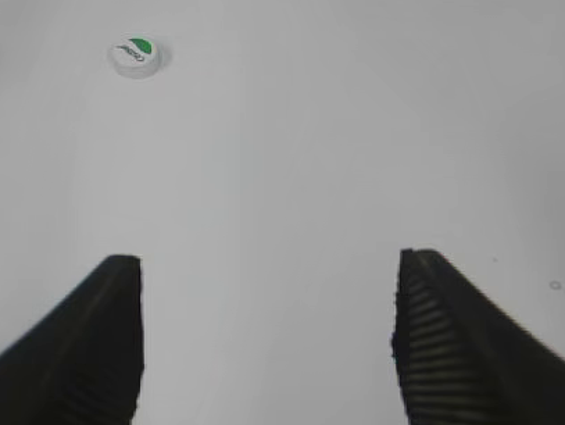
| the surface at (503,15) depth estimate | 0.505 meters |
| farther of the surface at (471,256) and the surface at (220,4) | the surface at (220,4) |
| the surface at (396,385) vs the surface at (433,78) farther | the surface at (433,78) |
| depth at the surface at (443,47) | 0.485 meters |
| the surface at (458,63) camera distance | 0.477 meters |
